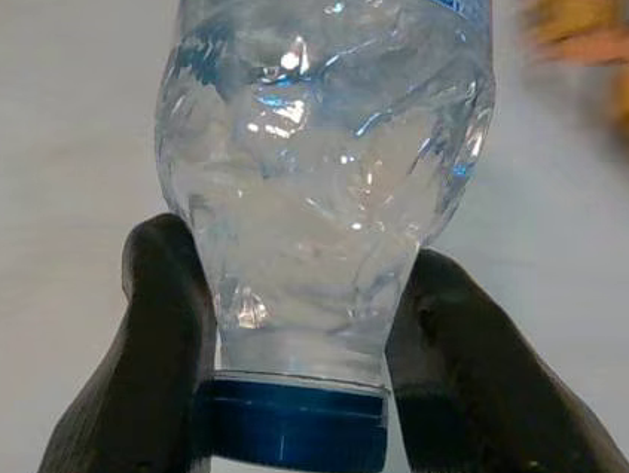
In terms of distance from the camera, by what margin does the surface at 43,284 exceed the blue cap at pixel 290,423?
18.0 centimeters
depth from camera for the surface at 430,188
9.6 centimeters
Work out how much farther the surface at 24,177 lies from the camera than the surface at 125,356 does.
25.0 centimeters
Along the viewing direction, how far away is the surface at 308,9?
9.8 centimeters
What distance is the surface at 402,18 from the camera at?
9.9 centimeters
